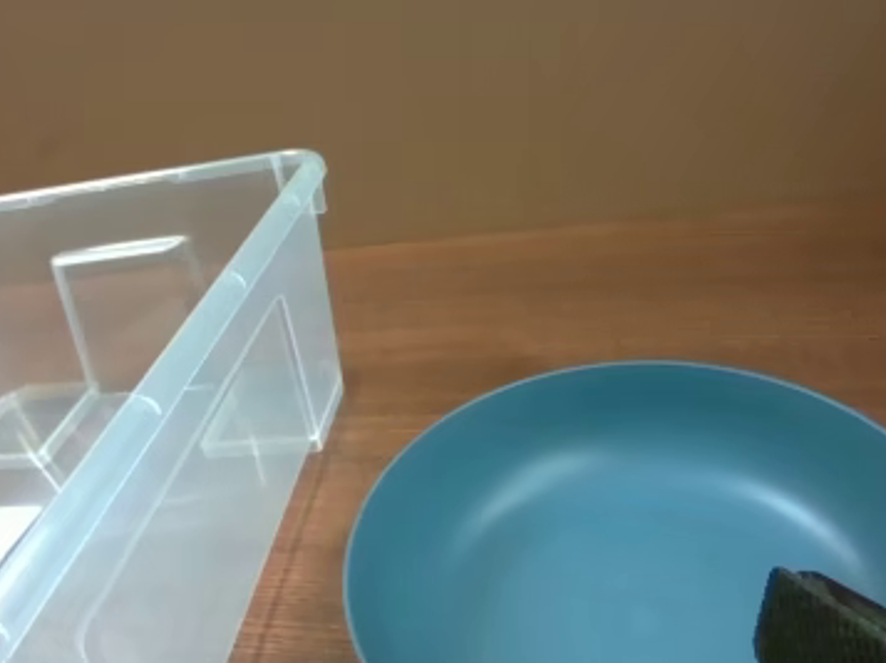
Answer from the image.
Question: How far does the blue bowl seen at (581, 520) sit to either side of the jaws?
Options: 3.1 in right | 3.1 in left
Answer: 3.1 in right

Question: Distance the end effector must still advance to draw level with the blue bowl seen at (581, 520)?
Options: 8.0 in | 15.4 in
Answer: 8.0 in

